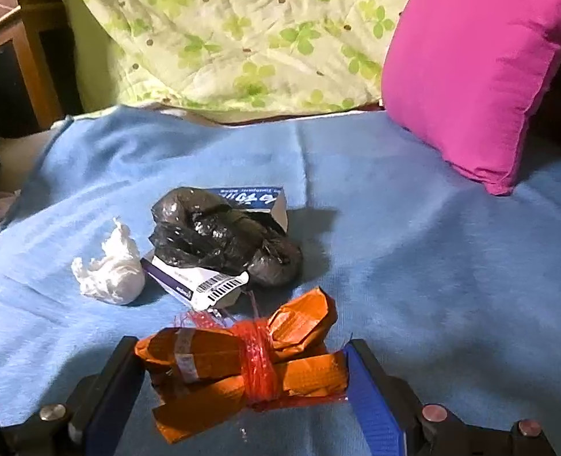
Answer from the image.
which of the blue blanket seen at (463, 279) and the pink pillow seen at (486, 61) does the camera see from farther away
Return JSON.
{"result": "pink pillow"}

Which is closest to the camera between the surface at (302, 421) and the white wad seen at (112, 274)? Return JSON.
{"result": "surface at (302, 421)"}

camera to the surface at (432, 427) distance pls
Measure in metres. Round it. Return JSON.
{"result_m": 0.07}

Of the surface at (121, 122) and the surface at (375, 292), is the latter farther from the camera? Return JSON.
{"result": false}

